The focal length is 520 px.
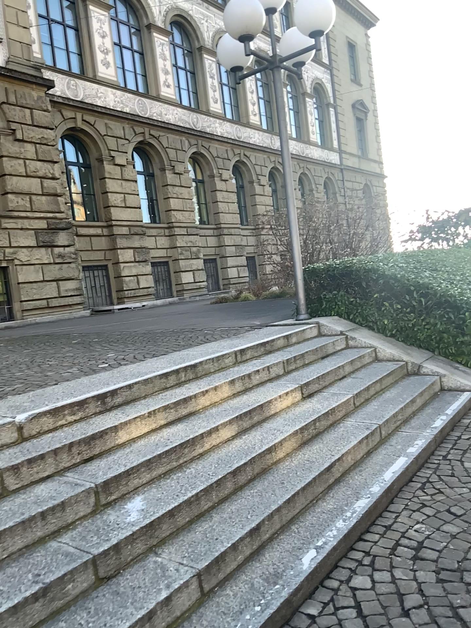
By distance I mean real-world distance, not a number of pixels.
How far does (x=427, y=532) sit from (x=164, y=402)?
1890 millimetres

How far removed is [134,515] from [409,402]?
299cm

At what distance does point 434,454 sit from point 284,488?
1470 mm

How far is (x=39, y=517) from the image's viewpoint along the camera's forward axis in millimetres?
2516

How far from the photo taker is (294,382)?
4.68 m

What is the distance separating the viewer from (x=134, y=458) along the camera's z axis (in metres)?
3.06

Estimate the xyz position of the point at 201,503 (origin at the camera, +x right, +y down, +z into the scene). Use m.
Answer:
(-0.19, 1.11, 2.95)

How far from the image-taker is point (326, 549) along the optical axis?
2.67 metres

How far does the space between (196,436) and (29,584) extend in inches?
60.8

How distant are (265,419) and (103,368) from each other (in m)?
1.60

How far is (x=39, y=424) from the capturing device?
3236 mm

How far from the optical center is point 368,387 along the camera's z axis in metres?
4.88

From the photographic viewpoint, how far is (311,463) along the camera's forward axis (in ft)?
11.4

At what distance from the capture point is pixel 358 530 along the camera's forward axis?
2949 mm

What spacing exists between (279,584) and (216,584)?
0.98 ft

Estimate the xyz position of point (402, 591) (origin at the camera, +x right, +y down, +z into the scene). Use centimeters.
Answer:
(78, 132, 243)

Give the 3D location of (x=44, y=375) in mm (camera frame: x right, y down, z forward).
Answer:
(-1680, 602, 4605)

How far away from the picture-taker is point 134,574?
7.72 ft
